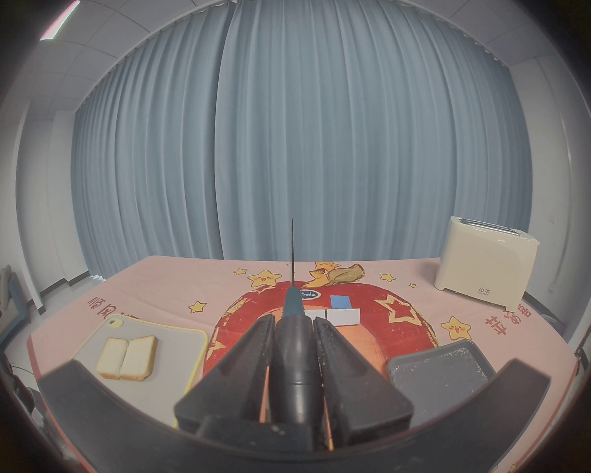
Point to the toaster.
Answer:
(487, 260)

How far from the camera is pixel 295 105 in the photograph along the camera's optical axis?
29.03 inches

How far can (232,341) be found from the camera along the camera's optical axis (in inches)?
8.11

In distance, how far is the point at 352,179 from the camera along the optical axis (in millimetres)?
826

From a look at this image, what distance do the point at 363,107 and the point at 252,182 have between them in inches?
29.85

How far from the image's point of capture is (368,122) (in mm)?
726

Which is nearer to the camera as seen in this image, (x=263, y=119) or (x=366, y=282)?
(x=366, y=282)

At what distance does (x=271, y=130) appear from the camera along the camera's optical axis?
815 millimetres

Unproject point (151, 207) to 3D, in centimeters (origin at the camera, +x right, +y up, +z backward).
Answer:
(-112.7, 23.0, -98.2)

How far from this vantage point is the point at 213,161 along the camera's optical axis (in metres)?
0.86

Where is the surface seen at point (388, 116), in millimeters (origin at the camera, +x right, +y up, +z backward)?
(517, 673, -683)

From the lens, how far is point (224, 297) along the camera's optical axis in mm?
307

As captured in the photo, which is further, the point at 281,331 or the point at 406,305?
the point at 406,305

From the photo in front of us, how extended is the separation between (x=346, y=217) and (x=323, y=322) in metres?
0.88

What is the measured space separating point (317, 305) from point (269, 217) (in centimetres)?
75.8

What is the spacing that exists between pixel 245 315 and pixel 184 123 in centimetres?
120.3

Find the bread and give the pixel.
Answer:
(129,357)

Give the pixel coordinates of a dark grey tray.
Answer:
(440, 375)

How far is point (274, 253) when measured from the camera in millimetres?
1035

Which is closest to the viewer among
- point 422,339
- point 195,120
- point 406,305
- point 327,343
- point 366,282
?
point 327,343
